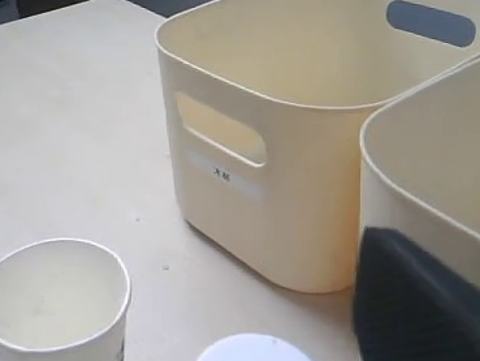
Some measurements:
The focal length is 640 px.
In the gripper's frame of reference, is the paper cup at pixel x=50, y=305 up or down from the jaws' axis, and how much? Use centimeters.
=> 15.8 centimeters down
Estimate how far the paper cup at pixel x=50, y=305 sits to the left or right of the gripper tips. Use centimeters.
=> 6.3 centimeters to the left
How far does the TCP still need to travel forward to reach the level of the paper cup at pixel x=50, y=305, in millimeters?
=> 192 millimeters
